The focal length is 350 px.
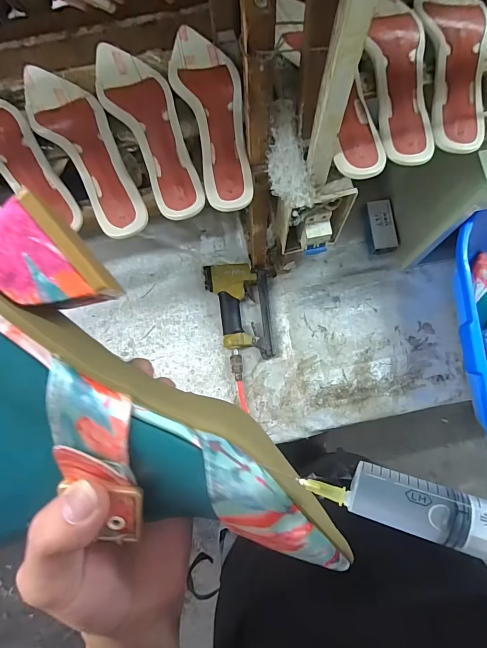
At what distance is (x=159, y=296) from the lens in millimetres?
752

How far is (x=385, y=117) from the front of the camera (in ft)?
1.423

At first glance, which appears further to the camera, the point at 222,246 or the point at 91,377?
the point at 222,246

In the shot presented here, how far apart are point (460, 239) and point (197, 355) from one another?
1.661ft

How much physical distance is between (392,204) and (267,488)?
2.394 feet

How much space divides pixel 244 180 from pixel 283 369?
0.379 m

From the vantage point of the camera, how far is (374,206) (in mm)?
746

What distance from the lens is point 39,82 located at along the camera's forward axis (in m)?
0.496

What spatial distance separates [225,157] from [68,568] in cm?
44.6

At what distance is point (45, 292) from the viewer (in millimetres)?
152

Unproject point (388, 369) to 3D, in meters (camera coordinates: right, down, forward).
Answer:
(0.292, 0.097, 0.699)

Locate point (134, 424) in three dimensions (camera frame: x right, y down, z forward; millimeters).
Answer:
(-46, 44, 149)

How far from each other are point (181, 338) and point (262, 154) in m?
0.400

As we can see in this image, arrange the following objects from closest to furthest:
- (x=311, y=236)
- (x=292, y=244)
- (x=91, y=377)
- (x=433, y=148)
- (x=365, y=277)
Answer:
1. (x=91, y=377)
2. (x=433, y=148)
3. (x=311, y=236)
4. (x=292, y=244)
5. (x=365, y=277)

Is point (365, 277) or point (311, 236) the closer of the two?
point (311, 236)

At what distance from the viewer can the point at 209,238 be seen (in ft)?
2.509

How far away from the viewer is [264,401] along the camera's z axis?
70.0 cm

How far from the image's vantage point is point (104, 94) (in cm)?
48.0

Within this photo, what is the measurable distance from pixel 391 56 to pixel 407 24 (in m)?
0.040

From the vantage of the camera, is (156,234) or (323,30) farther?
(156,234)

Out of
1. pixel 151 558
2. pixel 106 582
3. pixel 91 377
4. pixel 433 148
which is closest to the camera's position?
pixel 91 377

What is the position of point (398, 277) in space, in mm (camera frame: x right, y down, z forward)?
(323, -90, 739)

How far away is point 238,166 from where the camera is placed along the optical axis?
46.2 cm
